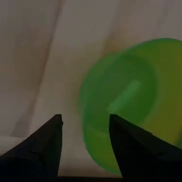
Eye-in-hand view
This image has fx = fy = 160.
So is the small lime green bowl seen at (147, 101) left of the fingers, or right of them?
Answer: right
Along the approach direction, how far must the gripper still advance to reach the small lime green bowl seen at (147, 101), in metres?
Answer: 0.071
